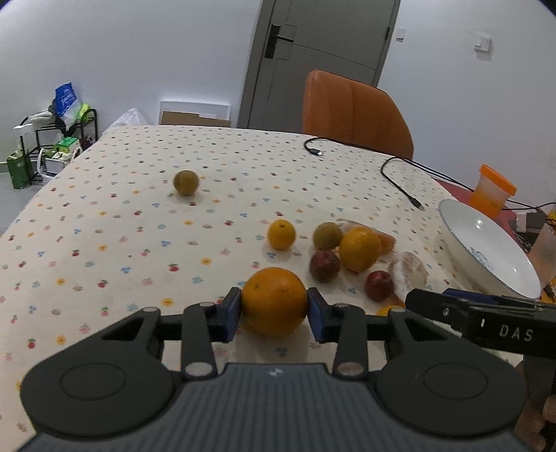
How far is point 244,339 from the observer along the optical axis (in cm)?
14.9

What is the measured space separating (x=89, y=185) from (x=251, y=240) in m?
0.201

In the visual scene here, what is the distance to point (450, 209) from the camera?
319 millimetres

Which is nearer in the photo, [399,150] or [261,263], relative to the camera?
[261,263]

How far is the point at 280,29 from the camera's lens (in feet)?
3.968

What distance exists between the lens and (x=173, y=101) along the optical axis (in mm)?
1392

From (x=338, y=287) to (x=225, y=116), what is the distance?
1.566m

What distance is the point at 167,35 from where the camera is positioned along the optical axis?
1119mm

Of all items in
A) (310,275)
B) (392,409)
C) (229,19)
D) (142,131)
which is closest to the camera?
(392,409)

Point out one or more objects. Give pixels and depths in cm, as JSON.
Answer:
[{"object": "orange chair", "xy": [354, 111], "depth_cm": 68.0}, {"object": "lone greenish fruit", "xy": [186, 182], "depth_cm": 24.7}, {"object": "worktop", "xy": [139, 223], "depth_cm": 20.9}]

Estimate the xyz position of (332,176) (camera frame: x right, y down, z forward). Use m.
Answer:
(0.085, -0.083, 0.375)

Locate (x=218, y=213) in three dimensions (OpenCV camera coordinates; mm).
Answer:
(-55, -18, 245)

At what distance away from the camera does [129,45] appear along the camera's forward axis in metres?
1.088

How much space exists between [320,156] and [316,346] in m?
0.355

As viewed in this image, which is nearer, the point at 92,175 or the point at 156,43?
the point at 92,175

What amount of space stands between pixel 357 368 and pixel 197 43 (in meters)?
1.701

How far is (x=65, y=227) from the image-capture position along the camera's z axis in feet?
0.590

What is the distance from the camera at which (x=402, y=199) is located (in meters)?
0.367
